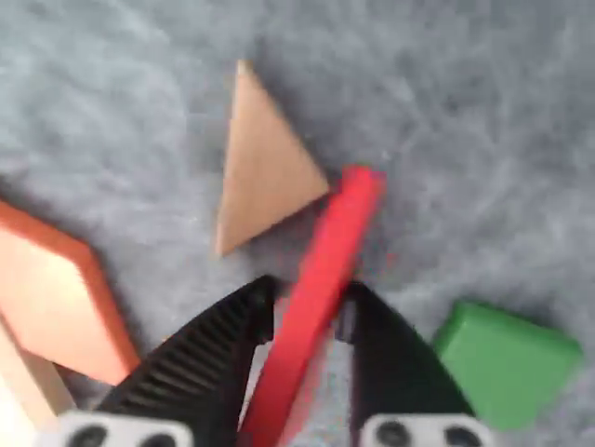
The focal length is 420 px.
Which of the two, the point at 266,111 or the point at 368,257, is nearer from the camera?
the point at 266,111

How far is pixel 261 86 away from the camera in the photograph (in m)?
0.092

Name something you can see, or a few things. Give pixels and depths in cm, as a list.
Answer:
- orange parallelogram [57,298]: 11.5 cm
- pale wooden triangle [265,167]: 9.4 cm

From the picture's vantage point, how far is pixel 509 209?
105 millimetres

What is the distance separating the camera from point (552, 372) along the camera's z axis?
12.0 centimetres

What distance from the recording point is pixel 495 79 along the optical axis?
0.090m

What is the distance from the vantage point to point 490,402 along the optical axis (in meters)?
0.127

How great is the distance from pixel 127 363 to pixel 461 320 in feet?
0.323

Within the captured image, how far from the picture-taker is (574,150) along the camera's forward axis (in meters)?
0.097

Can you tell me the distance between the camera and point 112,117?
3.88 inches

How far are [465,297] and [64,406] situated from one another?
12.9 cm

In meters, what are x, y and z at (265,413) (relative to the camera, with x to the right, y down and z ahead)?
(-0.006, 0.043, 0.094)

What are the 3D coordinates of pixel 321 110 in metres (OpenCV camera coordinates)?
(0.006, -0.024, 0.095)

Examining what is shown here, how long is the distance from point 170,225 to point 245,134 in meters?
0.036

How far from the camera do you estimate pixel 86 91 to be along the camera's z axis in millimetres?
96

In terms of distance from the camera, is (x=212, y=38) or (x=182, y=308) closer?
(x=212, y=38)

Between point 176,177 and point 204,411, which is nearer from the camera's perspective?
point 204,411

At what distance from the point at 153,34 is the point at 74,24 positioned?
17mm
